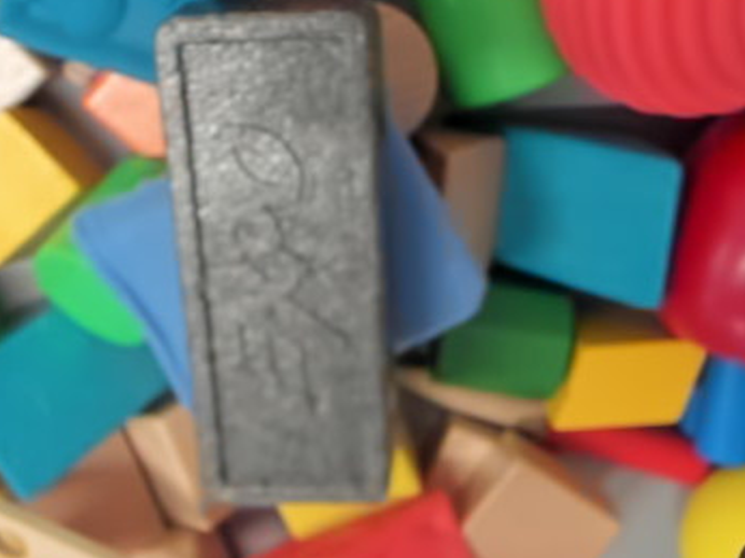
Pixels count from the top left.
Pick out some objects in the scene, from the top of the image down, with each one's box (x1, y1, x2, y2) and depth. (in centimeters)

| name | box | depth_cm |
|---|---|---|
| blue textured cube | [495, 129, 683, 308] | 32.6 |
| yellow wooden block | [549, 310, 706, 431] | 34.5 |
| yellow wooden block | [278, 431, 422, 539] | 36.2 |

